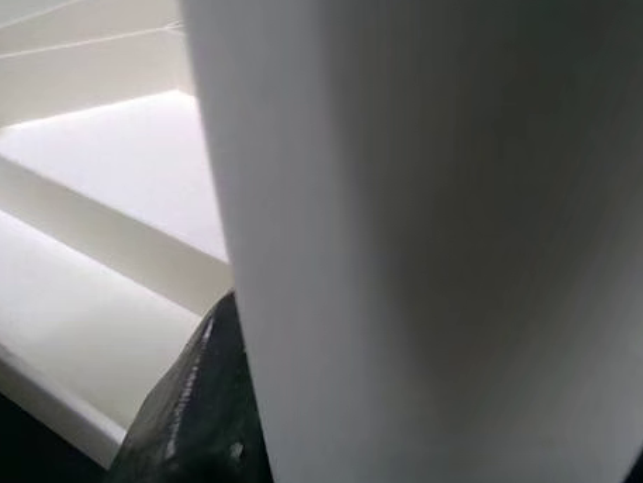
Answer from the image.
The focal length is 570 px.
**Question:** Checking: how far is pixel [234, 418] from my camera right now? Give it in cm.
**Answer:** 6.1 cm, roughly.

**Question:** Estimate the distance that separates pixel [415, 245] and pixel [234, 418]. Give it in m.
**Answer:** They're about 0.027 m apart.

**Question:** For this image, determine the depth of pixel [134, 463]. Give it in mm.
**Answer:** That's 60 mm.

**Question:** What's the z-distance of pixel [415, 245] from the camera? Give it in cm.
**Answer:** That's 5.1 cm.

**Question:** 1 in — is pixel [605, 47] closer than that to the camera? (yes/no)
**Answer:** no

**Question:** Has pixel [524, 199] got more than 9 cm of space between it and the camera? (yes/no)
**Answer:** no

